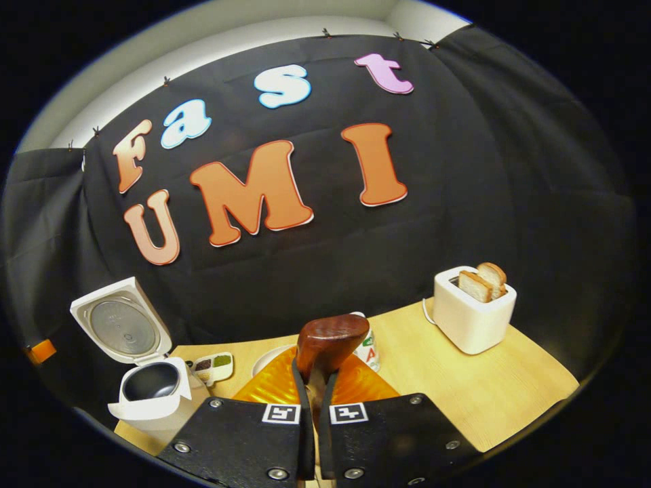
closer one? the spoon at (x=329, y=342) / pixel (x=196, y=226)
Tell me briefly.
The spoon at (x=329, y=342), by the look of it.
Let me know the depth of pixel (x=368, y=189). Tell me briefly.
That's 65.2cm.
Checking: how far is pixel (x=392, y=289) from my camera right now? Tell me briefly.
About 73.2cm.
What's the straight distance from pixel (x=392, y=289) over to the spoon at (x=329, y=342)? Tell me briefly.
It comes to 70.7cm.
